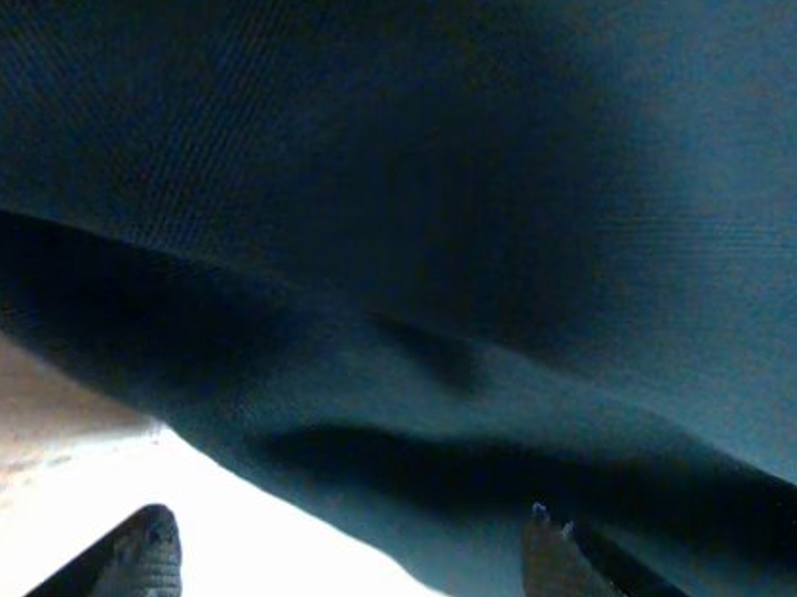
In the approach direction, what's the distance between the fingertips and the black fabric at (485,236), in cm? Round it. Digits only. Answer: 3
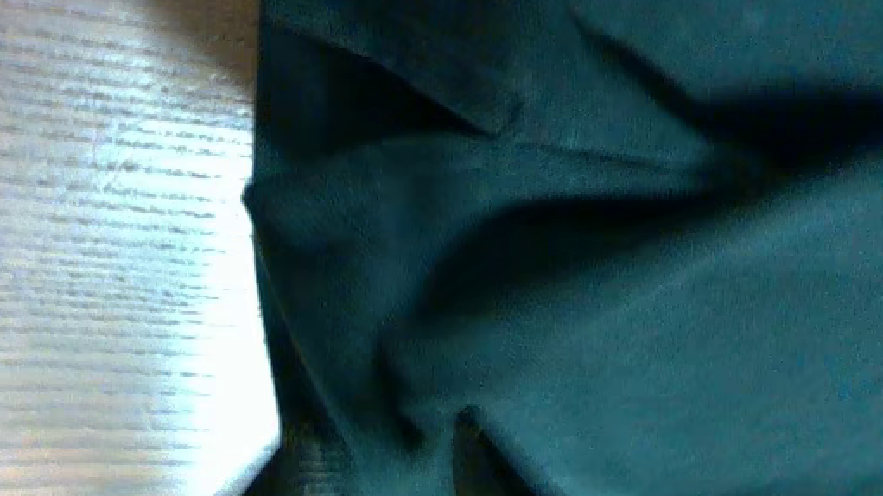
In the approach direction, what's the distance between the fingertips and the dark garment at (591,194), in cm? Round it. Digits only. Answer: 6
